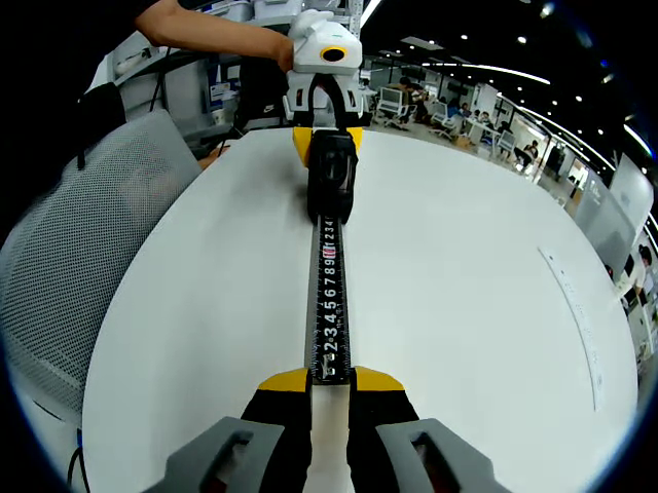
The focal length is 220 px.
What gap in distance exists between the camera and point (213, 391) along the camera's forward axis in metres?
0.10

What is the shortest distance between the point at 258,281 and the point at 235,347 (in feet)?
0.18

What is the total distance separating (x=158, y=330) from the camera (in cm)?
12.3

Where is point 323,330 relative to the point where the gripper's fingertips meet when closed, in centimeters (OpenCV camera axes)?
(-1.0, -1.9, 0.7)

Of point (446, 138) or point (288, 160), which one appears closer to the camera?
point (288, 160)

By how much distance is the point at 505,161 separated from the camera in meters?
3.15

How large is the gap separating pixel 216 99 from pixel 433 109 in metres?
4.25

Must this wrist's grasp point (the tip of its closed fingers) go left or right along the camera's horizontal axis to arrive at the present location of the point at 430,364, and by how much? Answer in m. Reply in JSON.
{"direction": "right", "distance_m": 0.062}

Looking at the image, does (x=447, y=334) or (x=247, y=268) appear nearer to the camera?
(x=447, y=334)

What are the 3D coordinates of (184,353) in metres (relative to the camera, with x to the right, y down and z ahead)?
(-0.103, 0.064, 0.116)

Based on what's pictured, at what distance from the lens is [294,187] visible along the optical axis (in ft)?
0.90

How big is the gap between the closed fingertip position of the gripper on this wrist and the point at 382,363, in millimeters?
28

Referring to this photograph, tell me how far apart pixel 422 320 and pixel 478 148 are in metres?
4.85

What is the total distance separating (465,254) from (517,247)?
4.56 inches

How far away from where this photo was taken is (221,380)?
0.360 ft

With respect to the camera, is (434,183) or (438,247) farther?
(434,183)

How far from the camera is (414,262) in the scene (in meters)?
0.19

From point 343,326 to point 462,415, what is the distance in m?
0.11

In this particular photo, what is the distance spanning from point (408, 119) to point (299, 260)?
5025 mm

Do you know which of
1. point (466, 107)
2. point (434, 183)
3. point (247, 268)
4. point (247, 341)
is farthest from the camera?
point (466, 107)

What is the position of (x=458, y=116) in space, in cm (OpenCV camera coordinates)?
(267.5, -310.4, 328.1)

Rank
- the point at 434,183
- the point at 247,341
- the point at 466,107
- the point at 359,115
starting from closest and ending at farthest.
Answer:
the point at 247,341, the point at 359,115, the point at 434,183, the point at 466,107

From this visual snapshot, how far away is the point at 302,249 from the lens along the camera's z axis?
19.2 centimetres

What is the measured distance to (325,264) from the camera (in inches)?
6.69

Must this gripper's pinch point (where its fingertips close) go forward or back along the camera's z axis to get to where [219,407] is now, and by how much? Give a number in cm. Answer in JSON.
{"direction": "back", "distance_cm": 2.8}

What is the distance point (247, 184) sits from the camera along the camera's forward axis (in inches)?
10.99

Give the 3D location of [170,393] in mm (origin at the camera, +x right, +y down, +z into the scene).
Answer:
(-108, 88, 95)
